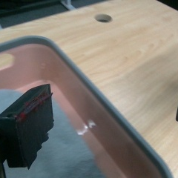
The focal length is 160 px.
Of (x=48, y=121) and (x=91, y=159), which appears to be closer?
(x=48, y=121)

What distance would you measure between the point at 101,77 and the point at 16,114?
0.843 feet

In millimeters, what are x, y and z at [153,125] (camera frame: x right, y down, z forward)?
(104, 58, 253)

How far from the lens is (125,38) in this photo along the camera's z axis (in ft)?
1.325

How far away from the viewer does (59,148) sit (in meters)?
0.170

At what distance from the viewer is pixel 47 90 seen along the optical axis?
9.5 centimetres

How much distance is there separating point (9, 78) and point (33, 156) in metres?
0.220

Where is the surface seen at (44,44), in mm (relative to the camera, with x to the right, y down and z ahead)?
(-66, -67, 245)

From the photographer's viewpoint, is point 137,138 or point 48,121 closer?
point 48,121

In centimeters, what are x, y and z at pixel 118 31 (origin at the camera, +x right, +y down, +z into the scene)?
(7.8, -15.3, 42.4)

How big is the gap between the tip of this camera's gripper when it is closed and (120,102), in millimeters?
172

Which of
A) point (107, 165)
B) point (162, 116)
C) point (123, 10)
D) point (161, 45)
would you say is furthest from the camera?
point (123, 10)

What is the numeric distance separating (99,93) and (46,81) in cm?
15.4

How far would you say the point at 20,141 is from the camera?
0.224 ft

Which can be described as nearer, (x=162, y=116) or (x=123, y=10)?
(x=162, y=116)

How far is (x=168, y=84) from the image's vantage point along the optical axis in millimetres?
309

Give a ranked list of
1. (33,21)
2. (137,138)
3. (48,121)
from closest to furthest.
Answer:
(48,121) < (137,138) < (33,21)

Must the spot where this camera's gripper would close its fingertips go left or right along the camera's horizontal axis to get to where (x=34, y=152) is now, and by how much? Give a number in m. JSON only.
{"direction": "left", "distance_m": 0.043}

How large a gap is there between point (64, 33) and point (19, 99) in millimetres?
359

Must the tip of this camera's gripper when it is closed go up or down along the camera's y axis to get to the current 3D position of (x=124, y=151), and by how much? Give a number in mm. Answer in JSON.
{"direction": "down", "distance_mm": 63}

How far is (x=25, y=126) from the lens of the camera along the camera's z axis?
71 mm

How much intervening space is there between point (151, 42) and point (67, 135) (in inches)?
12.98

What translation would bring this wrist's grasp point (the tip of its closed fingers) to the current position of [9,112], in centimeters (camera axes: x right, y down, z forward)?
(-5.1, 0.2, -4.3)

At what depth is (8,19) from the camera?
1.597 m

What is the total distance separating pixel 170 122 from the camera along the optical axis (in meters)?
0.256

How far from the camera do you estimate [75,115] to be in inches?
10.17

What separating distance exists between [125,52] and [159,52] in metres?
0.081
